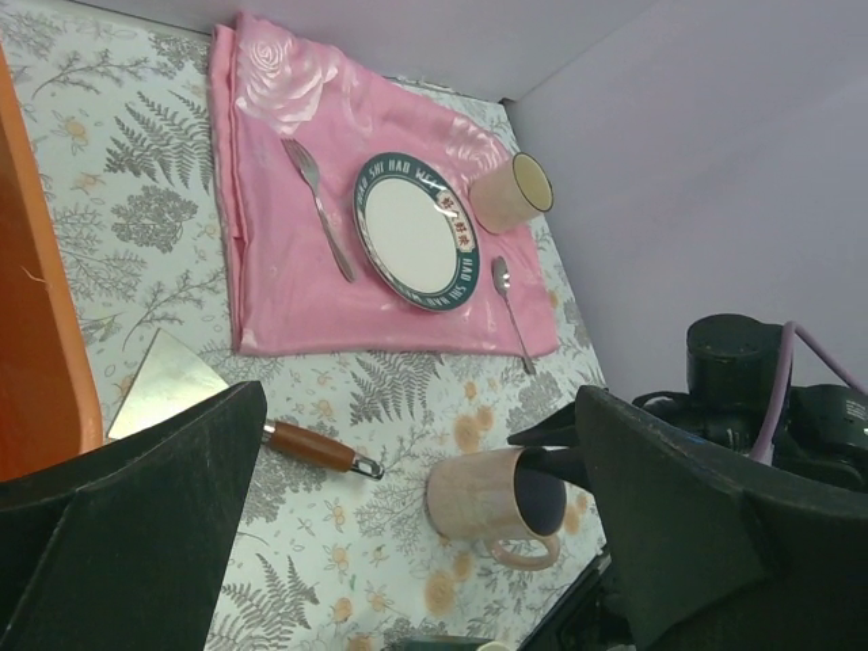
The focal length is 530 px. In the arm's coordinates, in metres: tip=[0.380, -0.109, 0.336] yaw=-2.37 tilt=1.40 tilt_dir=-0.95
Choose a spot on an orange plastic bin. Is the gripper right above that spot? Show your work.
Orange plastic bin: pixel (49, 406)
Spot straight below the gripper: (105, 508)
Gap right in the picture ≈ -0.065 m
Gap up in the picture ≈ 0.023 m
Picture right, in the arm's axes = (cos(yaw), sin(yaw)) = (cos(-2.37), sin(-2.37)) = (-0.717, -0.697)
Picture up, in the arm's axes = (-sin(yaw), cos(yaw)) = (0.697, -0.717)
Move = gap right * picture right + gap up * picture up = -0.065 * (-0.717, -0.697) + 0.023 * (0.697, -0.717) = (0.063, 0.029) m
New position = tip + move = (0.380, -0.109) + (0.063, 0.029) = (0.443, -0.080) m
Distance to move = sqrt(0.063^2 + 0.029^2) = 0.069 m
Lined up (within 0.02 m)? 0.069 >= 0.02, so no
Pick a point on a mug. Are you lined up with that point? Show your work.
Mug: pixel (483, 498)
Spot straight below the gripper: (105, 508)
Gap right in the picture ≈ 0.292 m
Gap up in the picture ≈ 0.032 m
Picture right, in the arm's axes = (cos(yaw), sin(yaw)) = (cos(-2.37), sin(-2.37)) = (-0.717, -0.697)
Picture up, in the arm's axes = (-sin(yaw), cos(yaw)) = (0.697, -0.717)
Move = gap right * picture right + gap up * picture up = 0.292 * (-0.717, -0.697) + 0.032 * (0.697, -0.717) = (-0.187, -0.226) m
New position = tip + move = (0.380, -0.109) + (-0.187, -0.226) = (0.193, -0.335) m
Distance to move = sqrt((-0.187)^2 + (-0.226)^2) = 0.293 m
Lined up (within 0.02 m)? 0.293 >= 0.02, so no
